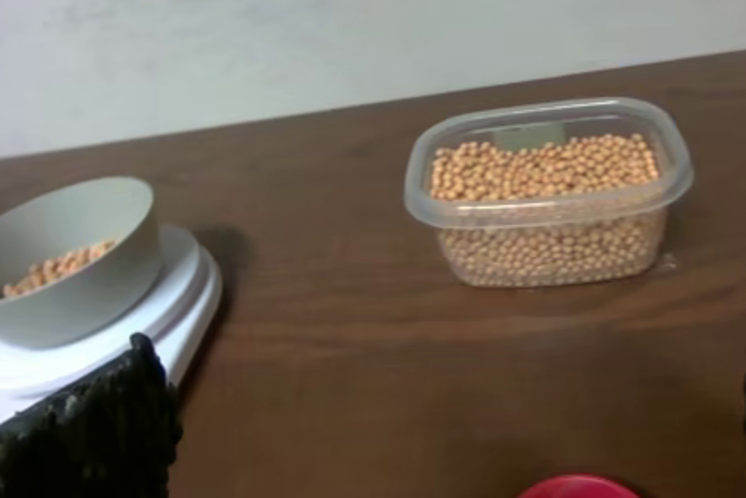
How far is the fingertip position from the scale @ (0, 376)?
Answer: approx 337 mm
How far is the fingertip position from the bowl @ (96, 211)?
Answer: approx 371 mm
